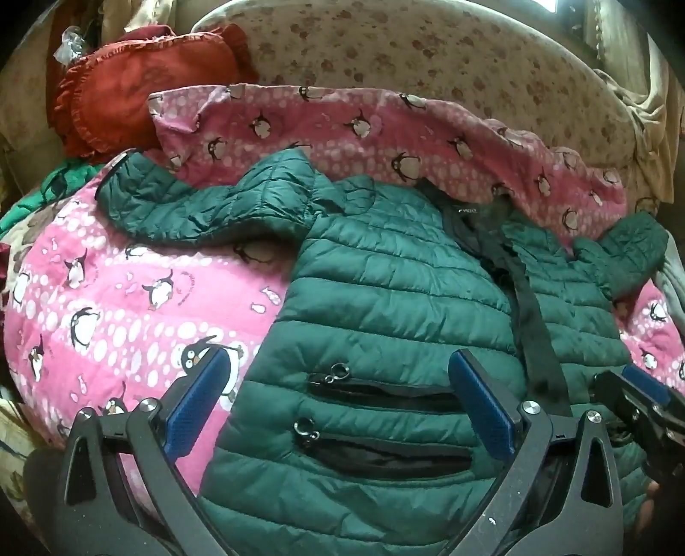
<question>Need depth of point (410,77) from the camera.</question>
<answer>It's 38 cm away.</answer>
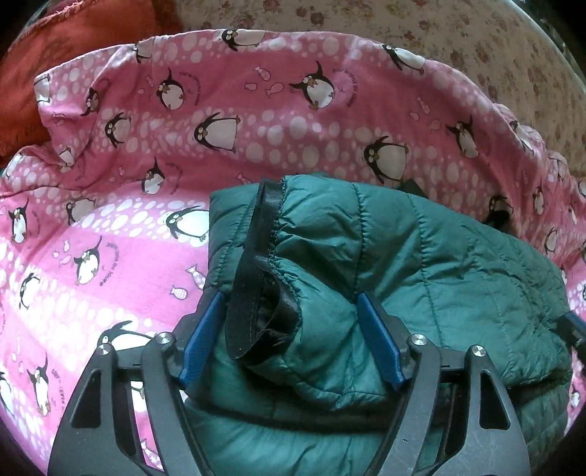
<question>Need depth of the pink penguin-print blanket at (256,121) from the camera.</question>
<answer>It's 22 cm away.</answer>
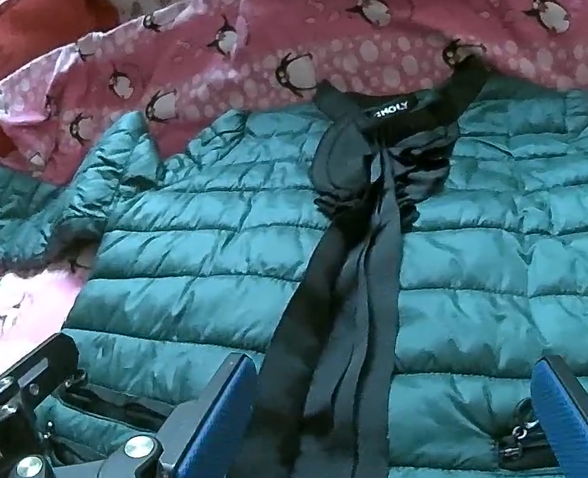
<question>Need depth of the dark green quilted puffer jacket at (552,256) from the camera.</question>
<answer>It's 19 cm away.</answer>
